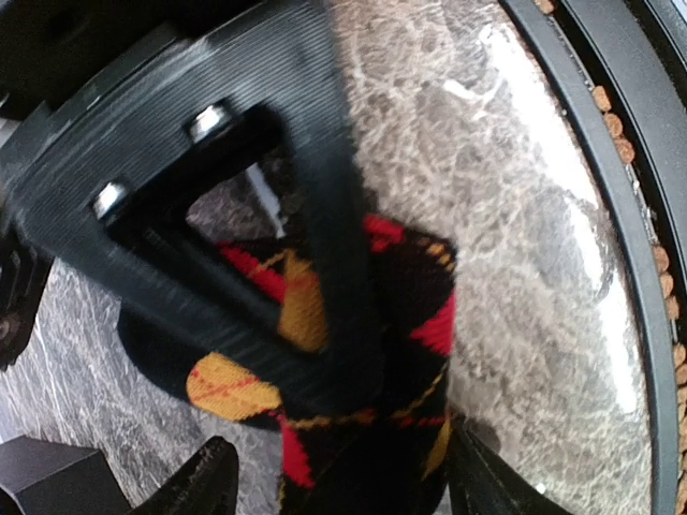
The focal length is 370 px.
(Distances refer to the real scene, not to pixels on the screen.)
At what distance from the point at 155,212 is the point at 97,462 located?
8.92 inches

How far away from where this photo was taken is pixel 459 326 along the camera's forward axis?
0.339 feet

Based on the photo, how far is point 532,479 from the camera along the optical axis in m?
0.10

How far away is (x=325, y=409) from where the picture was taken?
8.3 cm

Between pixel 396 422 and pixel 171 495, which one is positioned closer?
pixel 171 495

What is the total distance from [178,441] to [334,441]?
0.386 ft

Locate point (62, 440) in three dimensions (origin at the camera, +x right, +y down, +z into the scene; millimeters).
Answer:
(-230, 153, 226)

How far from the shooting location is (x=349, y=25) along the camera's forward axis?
4.19 inches

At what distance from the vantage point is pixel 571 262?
8.9 cm

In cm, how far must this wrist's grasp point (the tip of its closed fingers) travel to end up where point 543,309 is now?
7.0

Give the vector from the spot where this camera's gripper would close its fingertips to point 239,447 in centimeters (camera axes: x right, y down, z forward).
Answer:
(-4.3, 2.7, 4.9)

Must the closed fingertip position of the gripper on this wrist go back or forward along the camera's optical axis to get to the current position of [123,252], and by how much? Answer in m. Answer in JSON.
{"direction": "back", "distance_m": 0.033}

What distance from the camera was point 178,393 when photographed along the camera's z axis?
0.435 ft

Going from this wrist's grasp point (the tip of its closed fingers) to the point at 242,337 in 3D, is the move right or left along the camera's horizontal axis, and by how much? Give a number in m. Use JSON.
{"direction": "left", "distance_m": 0.022}

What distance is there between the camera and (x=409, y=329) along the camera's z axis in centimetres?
8.6

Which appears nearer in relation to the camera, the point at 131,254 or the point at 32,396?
the point at 131,254

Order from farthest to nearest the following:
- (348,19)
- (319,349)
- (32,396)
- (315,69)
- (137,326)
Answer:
(32,396)
(137,326)
(348,19)
(319,349)
(315,69)

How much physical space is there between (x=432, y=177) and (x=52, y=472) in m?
0.27

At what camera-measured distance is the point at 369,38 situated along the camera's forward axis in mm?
104

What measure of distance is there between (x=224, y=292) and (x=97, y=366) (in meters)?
0.17

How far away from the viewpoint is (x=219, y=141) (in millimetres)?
61

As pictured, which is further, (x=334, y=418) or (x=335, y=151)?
(x=334, y=418)

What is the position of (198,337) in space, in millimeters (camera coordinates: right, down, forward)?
(-28, 16, 72)

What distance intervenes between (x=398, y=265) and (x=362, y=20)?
0.08 metres

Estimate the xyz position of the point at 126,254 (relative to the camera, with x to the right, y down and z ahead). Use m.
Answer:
(-0.038, -0.001, 0.060)

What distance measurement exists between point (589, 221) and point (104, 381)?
0.24m

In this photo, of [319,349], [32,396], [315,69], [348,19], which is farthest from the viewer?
[32,396]
